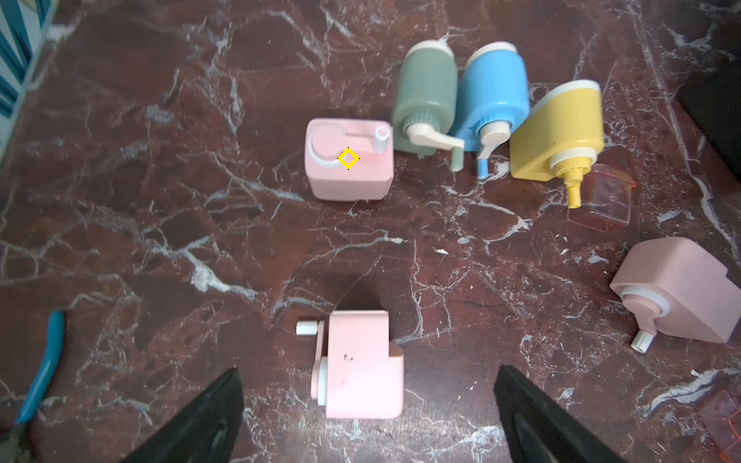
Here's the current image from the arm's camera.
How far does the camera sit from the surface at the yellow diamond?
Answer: roughly 22.5cm
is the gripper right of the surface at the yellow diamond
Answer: yes
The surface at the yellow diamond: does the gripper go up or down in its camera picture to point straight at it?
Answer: up
